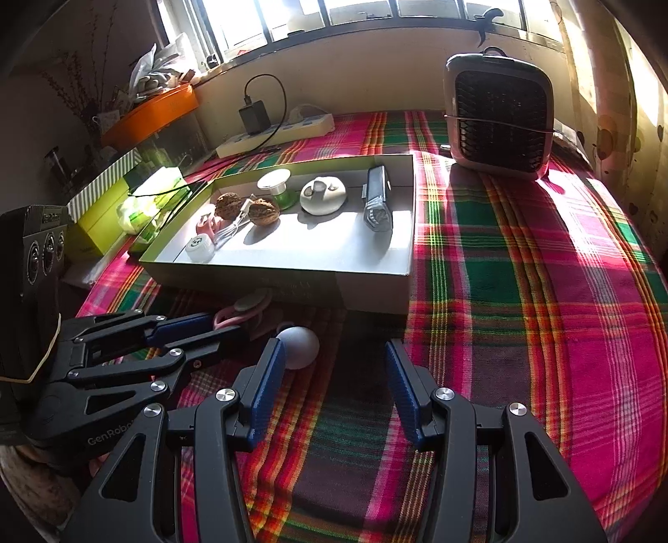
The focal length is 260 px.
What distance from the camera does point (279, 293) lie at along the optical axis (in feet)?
0.523

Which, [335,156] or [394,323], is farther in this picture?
[335,156]

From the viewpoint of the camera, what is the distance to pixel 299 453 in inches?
4.22

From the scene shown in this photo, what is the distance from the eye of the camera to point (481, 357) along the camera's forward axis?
117 mm

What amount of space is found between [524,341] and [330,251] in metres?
0.148

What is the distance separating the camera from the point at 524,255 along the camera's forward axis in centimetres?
15.0

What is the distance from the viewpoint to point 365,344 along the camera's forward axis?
0.141 metres

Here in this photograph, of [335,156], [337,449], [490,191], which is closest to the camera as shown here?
[337,449]

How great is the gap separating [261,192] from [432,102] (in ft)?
1.350

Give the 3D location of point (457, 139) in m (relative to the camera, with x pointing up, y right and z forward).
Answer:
(0.144, 0.128, 0.212)

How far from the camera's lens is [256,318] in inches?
6.10

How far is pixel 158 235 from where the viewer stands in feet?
0.715

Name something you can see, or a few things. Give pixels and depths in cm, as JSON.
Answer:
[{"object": "white knob", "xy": [297, 347], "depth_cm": 12.8}]

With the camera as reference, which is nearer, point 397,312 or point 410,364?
point 410,364

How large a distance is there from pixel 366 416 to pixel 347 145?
0.349m

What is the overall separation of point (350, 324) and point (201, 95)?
0.701m

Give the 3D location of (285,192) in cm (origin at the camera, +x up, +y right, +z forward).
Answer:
(8.8, -4.7, 24.6)

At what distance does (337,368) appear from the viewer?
13.6 cm
